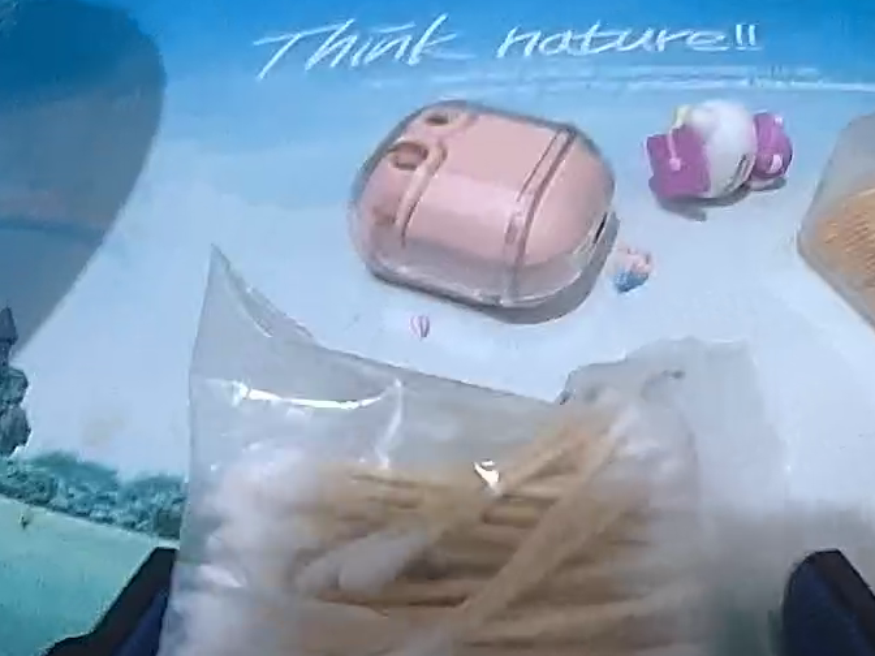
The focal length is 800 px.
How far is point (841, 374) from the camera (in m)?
0.15
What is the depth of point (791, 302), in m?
0.16
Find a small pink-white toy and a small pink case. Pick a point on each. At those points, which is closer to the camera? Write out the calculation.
Small pink-white toy: pixel (720, 149), depth ≈ 16.3 cm
Small pink case: pixel (474, 202), depth ≈ 14.1 cm
Compare the depths: 14.1 < 16.3
Closer to the camera: small pink case
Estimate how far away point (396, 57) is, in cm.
22.0
